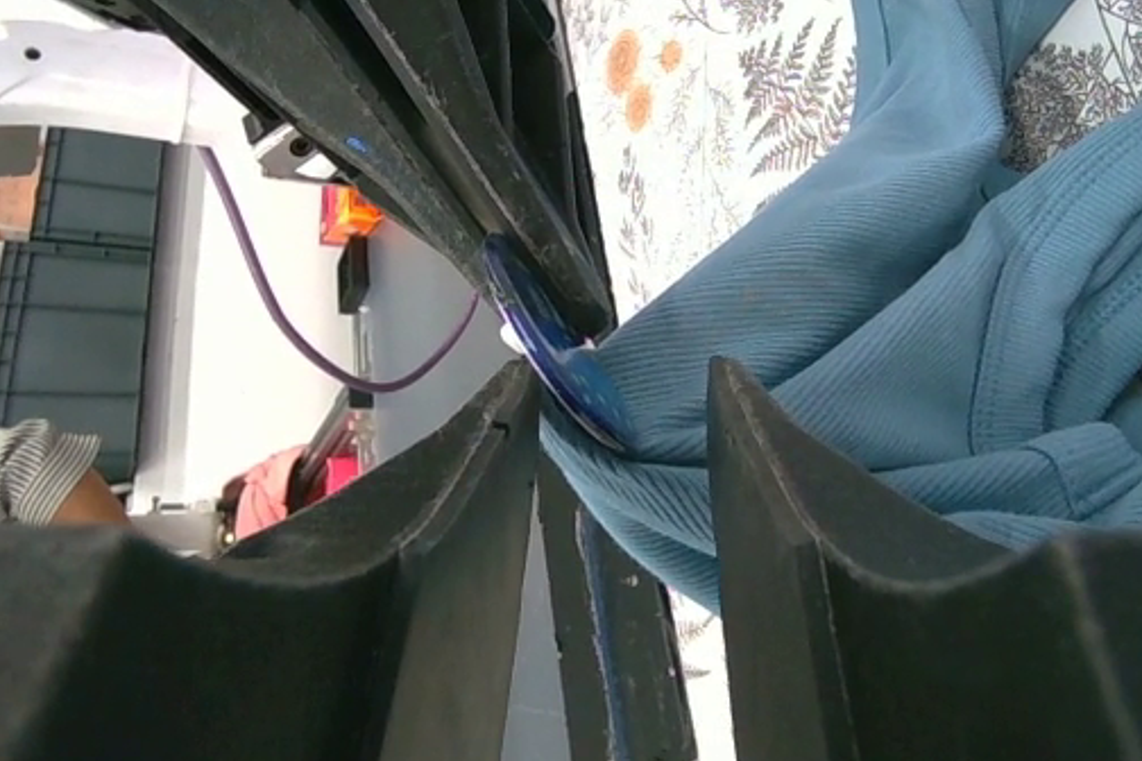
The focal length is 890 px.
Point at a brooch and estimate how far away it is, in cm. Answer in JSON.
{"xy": [567, 358], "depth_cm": 15.0}
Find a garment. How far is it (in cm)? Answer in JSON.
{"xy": [1084, 207], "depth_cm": 22.3}
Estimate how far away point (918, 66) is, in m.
0.278
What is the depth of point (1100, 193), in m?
0.222
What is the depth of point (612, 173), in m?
0.535
